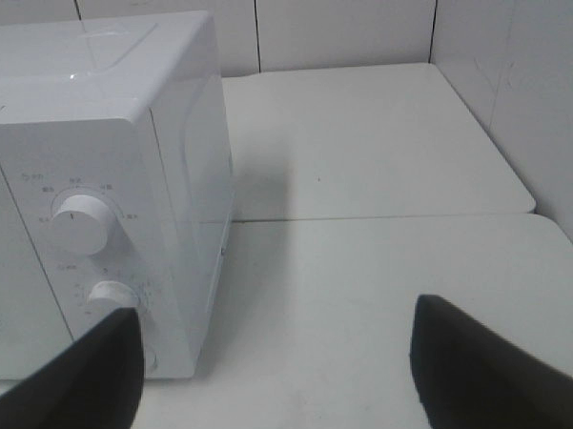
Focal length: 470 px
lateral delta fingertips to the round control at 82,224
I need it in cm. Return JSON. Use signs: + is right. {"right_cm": -11.2}
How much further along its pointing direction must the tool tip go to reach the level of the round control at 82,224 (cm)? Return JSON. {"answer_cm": 17.6}
